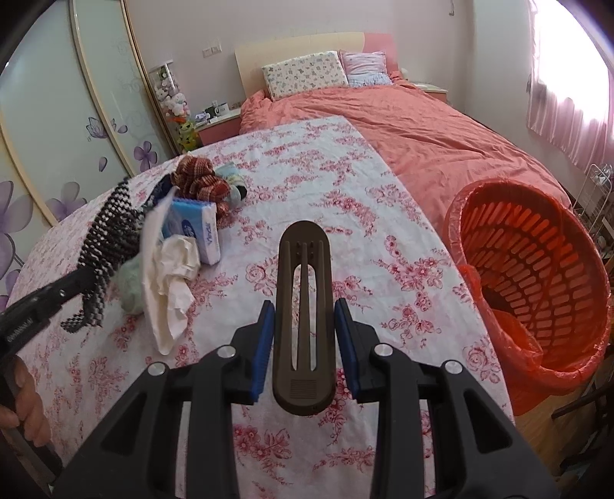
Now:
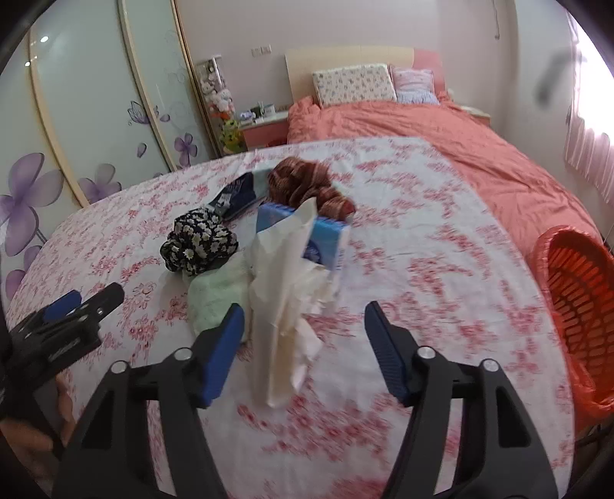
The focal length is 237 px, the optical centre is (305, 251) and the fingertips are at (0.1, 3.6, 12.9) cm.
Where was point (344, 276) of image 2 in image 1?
[226, 248]
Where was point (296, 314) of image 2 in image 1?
[162, 276]
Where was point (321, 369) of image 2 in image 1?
[199, 324]
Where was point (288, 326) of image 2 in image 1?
[160, 286]
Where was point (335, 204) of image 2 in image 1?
[208, 189]
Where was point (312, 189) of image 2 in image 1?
[197, 179]
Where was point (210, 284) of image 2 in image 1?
[129, 266]
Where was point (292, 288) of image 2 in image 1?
[154, 256]
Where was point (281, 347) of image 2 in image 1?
[161, 305]
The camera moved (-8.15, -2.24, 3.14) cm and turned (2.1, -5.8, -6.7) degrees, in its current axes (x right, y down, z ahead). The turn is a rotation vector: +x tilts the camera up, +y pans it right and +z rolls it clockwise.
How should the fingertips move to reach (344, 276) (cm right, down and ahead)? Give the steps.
In image 1: (226, 248)
Lens distortion: small
With the camera's turn undone = (226, 248) rotated by (-2.1, 5.8, 6.7) degrees = (252, 249)
Shift in x = 252 - 344 = -92 px
Pixels from centre = 252 - 305 = -53 px
Depth = (focal length * move right - pixels from centre * move ahead) / shift = (237 * (-8.15) - (-53) * 3.14) / (-92) = (-1931.55 - (-166.42)) / (-92) = -1765.13 / (-92) = 19.2 cm
Right of the camera = (x - centre x) * depth / focal length = (344 - 305) * 19.2 / 237 = 3.2 cm
Down from the camera = (y - centre y) * depth / focal length = (276 - 251) * 19.2 / 237 = 2.0 cm
Offset = (right, down, depth) - fingertips = (3.2, 2.0, 19.2) - (0.1, 3.6, 12.9) = (3.1, -1.6, 6.3) cm
Between the fingers? no
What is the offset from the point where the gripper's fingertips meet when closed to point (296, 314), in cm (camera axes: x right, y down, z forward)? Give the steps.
In image 1: (162, 276)
Lens distortion: too large to triangulate
Depth ~ 12.5 cm
Right of the camera ~ -0.5 cm
Down from the camera ~ 3.5 cm
Offset = (right, down, depth) - fingertips = (-0.5, 3.5, 12.5) - (0.1, 3.6, 12.9) = (-0.6, -0.1, -0.4) cm
Between the fingers? yes
